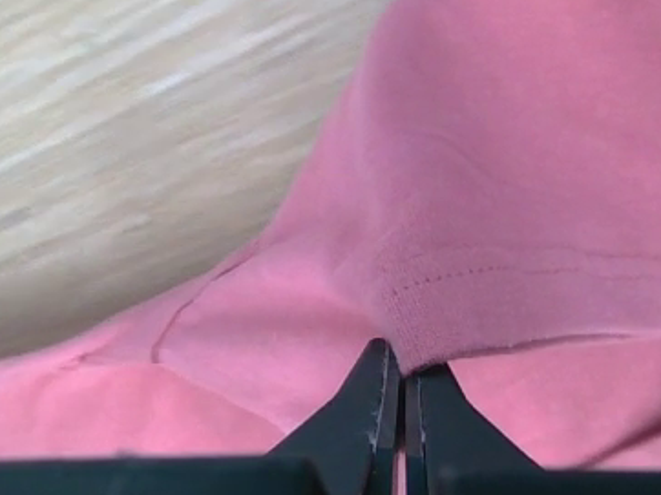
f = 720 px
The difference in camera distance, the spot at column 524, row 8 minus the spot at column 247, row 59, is -79 millimetres.
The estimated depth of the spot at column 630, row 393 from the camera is 228 millimetres.
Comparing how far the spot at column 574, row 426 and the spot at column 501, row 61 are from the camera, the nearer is the spot at column 501, row 61.
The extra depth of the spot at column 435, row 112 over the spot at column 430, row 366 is 65 millimetres.
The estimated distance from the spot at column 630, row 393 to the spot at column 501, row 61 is 119 millimetres.
